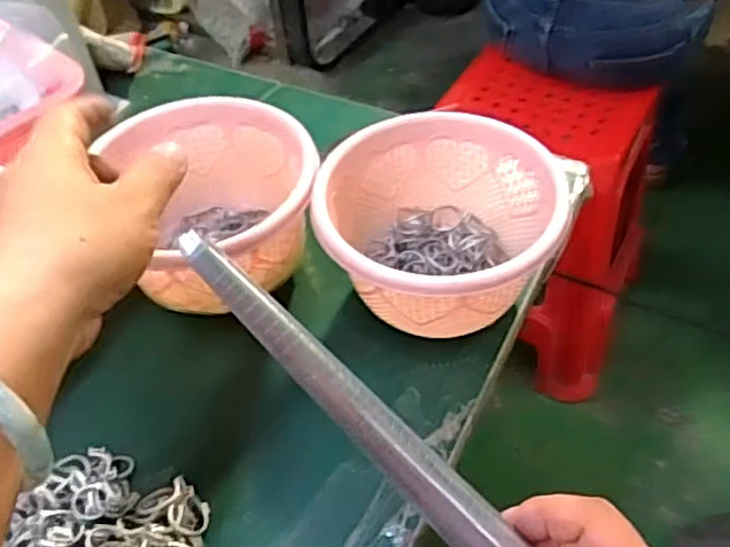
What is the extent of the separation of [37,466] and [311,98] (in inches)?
18.60

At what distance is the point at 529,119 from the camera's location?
1003 mm

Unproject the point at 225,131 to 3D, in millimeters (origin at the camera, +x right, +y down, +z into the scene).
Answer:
(-97, -99, 494)

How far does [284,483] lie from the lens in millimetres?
392

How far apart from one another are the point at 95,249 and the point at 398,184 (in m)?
0.256

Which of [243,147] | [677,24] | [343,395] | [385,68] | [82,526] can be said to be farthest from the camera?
[385,68]

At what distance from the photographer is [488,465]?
1269 millimetres

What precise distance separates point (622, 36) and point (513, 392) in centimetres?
64.9

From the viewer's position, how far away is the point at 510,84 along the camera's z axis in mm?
1047

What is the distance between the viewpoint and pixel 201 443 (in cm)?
43.3

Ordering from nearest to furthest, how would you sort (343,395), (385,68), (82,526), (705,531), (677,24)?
(343,395) → (82,526) → (677,24) → (705,531) → (385,68)

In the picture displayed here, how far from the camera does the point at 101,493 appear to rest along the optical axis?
377 millimetres

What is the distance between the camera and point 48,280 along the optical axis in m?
0.248

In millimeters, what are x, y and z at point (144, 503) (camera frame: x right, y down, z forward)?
(-118, 124, 380)

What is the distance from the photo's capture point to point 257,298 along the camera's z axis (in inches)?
8.84

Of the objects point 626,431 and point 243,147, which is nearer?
point 243,147

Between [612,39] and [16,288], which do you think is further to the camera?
[612,39]

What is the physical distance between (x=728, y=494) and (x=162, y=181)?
1175 mm

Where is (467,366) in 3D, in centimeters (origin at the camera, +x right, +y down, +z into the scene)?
(6.4, 5.8, 43.3)

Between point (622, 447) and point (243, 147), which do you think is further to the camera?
point (622, 447)

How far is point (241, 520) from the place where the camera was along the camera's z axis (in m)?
0.382

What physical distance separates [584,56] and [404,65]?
96.7 cm

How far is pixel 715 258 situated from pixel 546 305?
717mm
